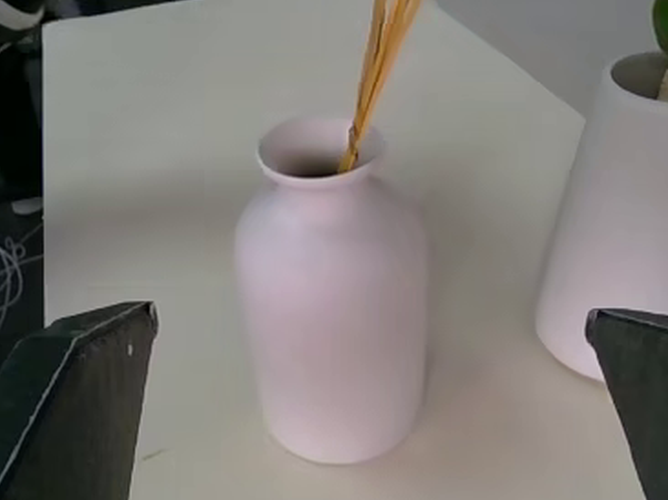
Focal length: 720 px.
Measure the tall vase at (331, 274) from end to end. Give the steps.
Physical size ≈ 14.0 cm
Edges: (331, 121), (331, 462)
Size in pixels = 462 - 121 = 341 px
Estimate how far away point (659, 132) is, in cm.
26.1
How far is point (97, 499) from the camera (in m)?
0.079
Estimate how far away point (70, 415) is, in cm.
7.1
